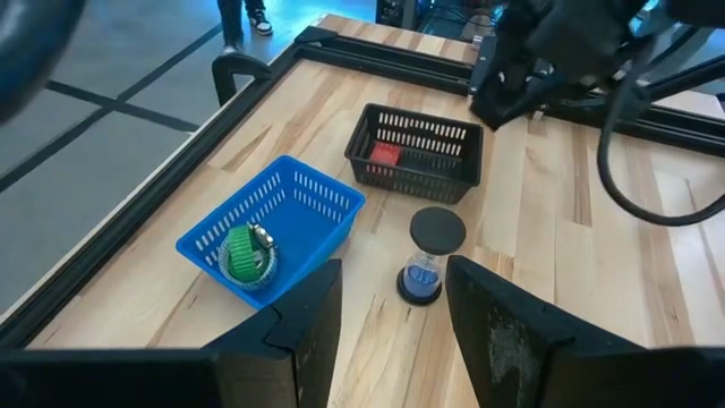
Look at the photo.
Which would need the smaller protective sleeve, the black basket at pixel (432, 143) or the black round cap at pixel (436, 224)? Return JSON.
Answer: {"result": "the black round cap"}
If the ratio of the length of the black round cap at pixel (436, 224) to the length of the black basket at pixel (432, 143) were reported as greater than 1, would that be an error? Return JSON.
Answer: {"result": "yes"}
